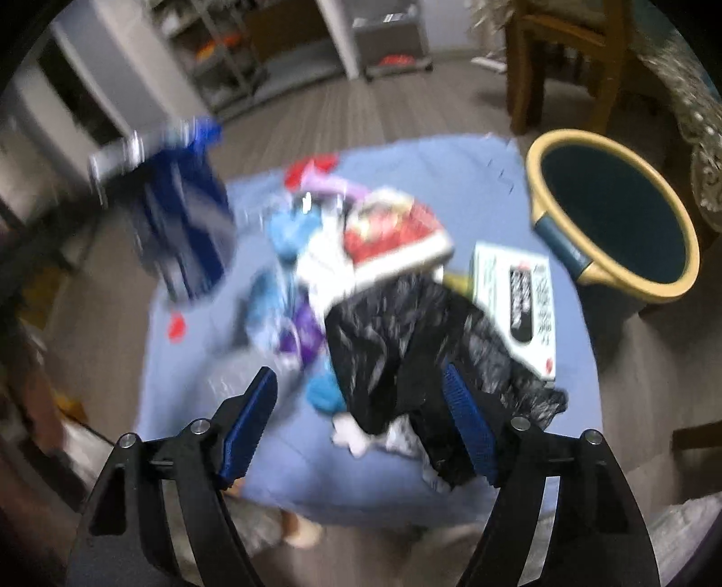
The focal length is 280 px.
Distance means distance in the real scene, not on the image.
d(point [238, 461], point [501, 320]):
18.6 cm
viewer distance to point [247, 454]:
7.3 cm
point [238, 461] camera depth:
6.6 cm
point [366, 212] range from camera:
25.1 cm
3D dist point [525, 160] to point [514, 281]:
62.1 cm
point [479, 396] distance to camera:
8.8 cm
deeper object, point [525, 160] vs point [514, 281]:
point [525, 160]
